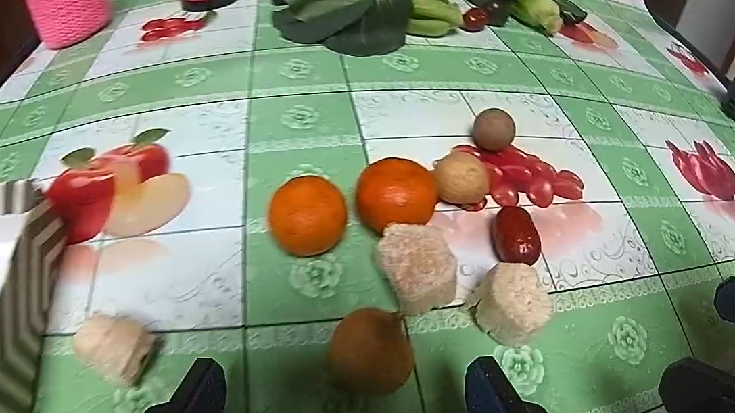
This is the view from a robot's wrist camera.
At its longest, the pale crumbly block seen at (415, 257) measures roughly 3.3 centimetres.
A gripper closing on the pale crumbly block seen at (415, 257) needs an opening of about 2.4 centimetres.
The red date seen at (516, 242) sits 15.4 centimetres from the camera.
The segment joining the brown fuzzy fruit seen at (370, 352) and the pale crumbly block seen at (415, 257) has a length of 4.1 centimetres.
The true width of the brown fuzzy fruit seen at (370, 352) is 2.6 centimetres.
